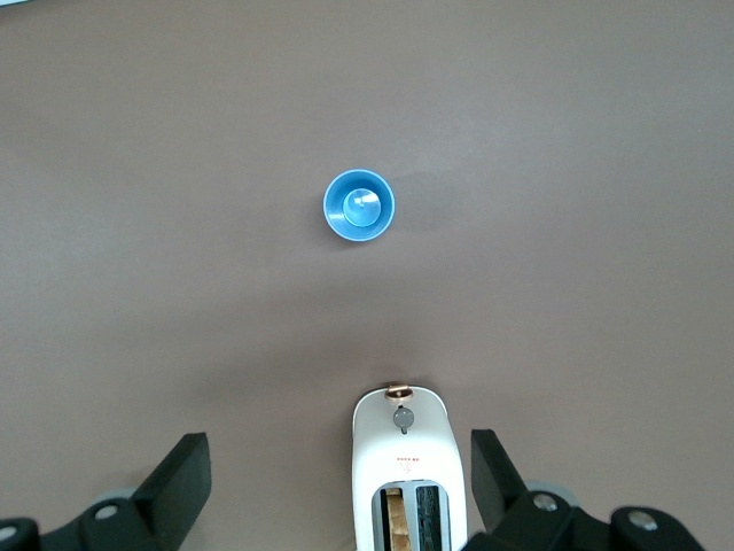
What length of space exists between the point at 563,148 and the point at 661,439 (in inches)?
17.81

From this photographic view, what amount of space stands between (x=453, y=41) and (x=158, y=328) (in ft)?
1.89

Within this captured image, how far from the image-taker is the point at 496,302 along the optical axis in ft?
2.07

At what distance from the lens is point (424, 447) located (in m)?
0.51

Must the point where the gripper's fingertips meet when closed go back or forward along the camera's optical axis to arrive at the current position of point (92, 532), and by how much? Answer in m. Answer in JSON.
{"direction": "back", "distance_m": 0.067}

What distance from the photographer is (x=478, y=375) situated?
2.127 ft

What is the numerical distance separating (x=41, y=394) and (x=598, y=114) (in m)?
0.90

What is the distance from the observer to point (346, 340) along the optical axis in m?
0.65

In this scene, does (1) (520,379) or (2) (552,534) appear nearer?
(2) (552,534)

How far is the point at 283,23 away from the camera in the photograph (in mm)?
585

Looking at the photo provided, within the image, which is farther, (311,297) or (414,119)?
(311,297)

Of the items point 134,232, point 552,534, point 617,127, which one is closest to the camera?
point 552,534

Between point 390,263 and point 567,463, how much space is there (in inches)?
15.90

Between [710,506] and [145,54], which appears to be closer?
[145,54]

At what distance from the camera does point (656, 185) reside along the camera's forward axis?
0.60m

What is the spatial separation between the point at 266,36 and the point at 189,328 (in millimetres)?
421

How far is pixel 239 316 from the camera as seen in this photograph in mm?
645

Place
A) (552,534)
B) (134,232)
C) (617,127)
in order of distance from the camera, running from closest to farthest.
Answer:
(552,534)
(617,127)
(134,232)

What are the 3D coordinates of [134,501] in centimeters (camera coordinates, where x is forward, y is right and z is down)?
(11.1, -6.0, 5.7)

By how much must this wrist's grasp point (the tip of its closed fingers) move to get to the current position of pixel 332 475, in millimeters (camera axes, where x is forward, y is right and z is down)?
(514, -47, 245)

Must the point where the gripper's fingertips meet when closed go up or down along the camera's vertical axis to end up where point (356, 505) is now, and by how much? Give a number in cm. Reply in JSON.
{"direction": "down", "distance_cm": 21.3}

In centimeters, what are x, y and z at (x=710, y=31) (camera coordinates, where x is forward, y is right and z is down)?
(57.0, 44.0, -31.7)

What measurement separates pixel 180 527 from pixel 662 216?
2.237 feet

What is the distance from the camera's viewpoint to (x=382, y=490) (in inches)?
20.91

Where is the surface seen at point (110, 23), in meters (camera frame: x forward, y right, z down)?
(0.591, -0.348, -0.341)

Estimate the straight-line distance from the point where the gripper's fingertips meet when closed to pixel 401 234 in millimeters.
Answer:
478

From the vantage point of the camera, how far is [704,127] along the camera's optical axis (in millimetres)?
588
